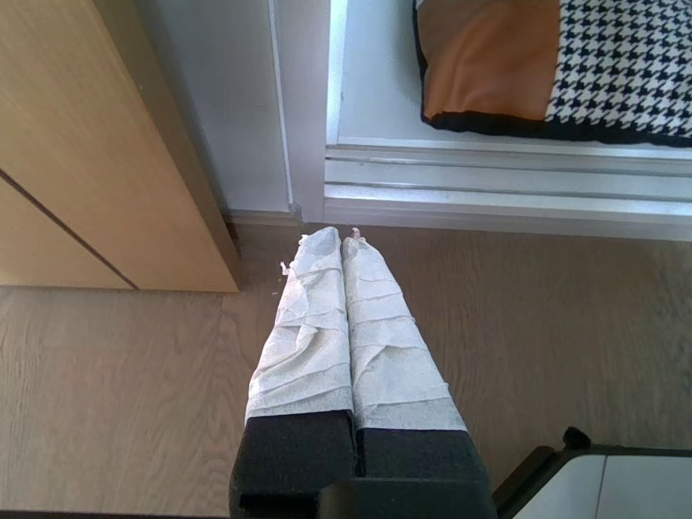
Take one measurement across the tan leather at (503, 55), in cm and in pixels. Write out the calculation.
Actual size ≈ 17.0 cm
Edge pixels: (424, 55), (557, 55)
Apparent size = 557 - 424 = 133 px
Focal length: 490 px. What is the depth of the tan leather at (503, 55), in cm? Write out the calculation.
Depth = focal length × actual size / apparent size = 490 × 17.0 / 133 = 62.6 cm
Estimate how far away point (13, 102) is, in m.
0.33
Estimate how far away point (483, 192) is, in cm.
73.5
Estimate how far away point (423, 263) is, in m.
0.77
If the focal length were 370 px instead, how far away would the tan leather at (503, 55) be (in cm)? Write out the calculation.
Depth = focal length × actual size / apparent size = 370 × 17.0 / 133 = 47.3 cm
